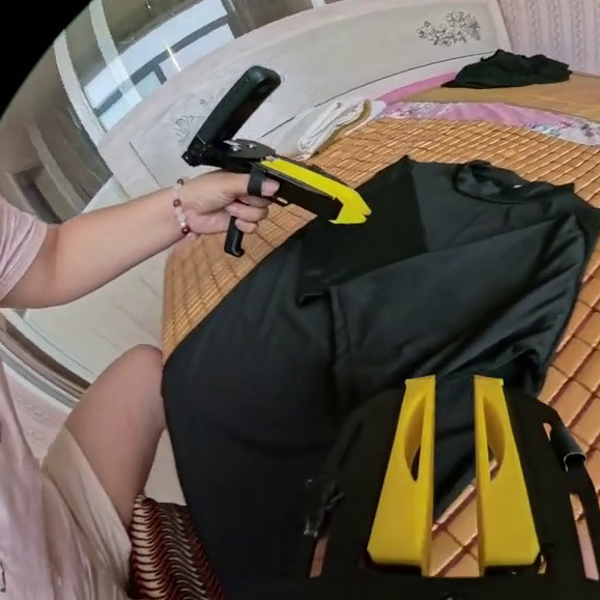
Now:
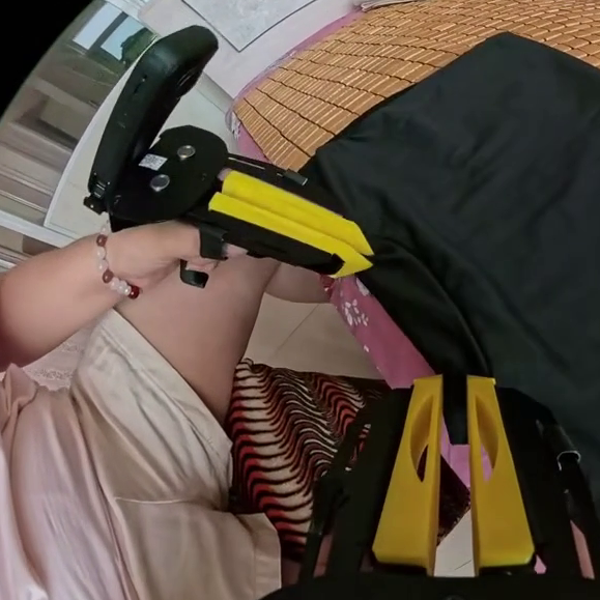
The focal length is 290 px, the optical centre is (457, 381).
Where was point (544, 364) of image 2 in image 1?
[236, 530]
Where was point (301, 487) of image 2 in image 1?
[160, 586]
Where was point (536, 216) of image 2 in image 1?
[246, 421]
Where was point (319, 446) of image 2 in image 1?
[180, 562]
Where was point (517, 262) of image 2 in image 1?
[231, 458]
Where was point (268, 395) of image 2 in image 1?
[150, 522]
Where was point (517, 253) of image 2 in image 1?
[232, 451]
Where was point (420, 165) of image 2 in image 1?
[208, 375]
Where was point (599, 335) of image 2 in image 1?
[262, 513]
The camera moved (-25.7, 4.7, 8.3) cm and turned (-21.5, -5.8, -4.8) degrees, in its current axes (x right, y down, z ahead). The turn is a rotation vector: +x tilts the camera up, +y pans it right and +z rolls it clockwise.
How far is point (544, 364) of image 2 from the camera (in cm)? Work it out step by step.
Same point in image 1: (236, 530)
Lens distortion: too large to triangulate
Depth by eye ≈ 18.7 cm
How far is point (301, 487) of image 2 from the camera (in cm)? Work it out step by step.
Same point in image 1: (160, 586)
Lens distortion: too large to triangulate
Depth by eye ≈ 25.2 cm
